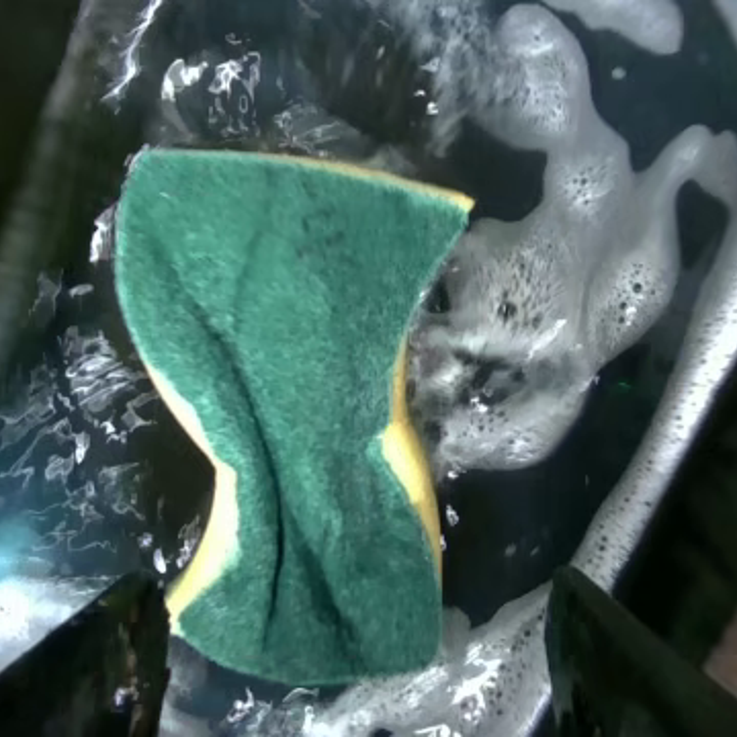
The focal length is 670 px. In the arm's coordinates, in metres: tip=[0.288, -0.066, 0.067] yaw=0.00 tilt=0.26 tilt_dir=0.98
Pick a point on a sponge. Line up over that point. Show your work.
Sponge: at (285, 410)
Going straight down, the gripper lands at: (321, 482)
Gap right in the picture ≈ -0.007 m
Gap up in the picture ≈ 0.015 m
Picture right, in the arm's axes = (cos(yaw), sin(yaw)) = (cos(0.00), sin(0.00)) = (1.000, 0.000)
Picture up, in the arm's axes = (-sin(yaw), cos(yaw)) = (0.000, 1.000)
Move = gap right · picture right + gap up · picture up = -0.007 · (1.000, 0.000) + 0.015 · (0.000, 1.000) = (-0.007, 0.015) m
New position = tip + move = (0.288, -0.066) + (-0.007, 0.015) = (0.281, -0.051) m
Distance to move = √((-0.007)² + 0.015²) = 0.017 m
Lined up to begin with (within 0.02 m)? 0.017 < 0.02, so yes
